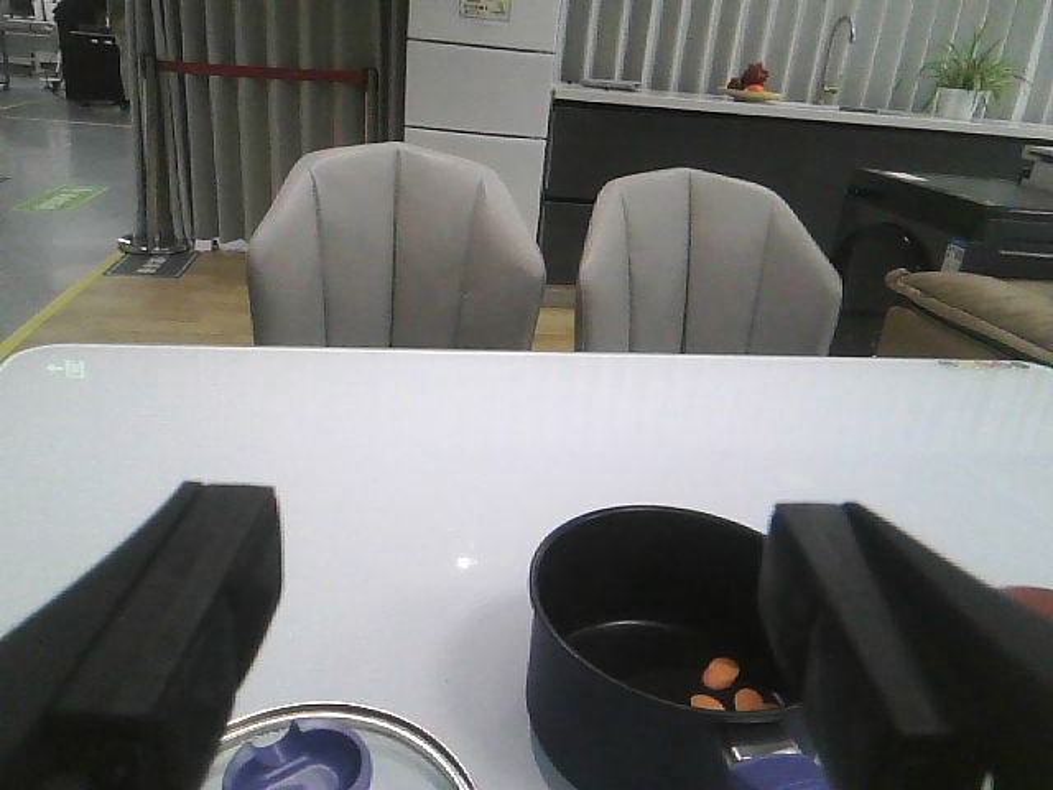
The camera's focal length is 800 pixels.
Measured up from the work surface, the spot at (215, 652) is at 11.4 inches.
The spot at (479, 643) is 0.0 inches above the work surface.
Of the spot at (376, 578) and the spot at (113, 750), the spot at (376, 578) is lower.
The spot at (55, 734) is 11.5 inches above the work surface.
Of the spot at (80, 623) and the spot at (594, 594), the spot at (80, 623) is higher.
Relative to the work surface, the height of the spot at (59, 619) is 11.6 inches.
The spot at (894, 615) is 11.8 inches above the work surface.
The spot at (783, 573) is 11.5 inches above the work surface.
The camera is 13.8 inches above the work surface.
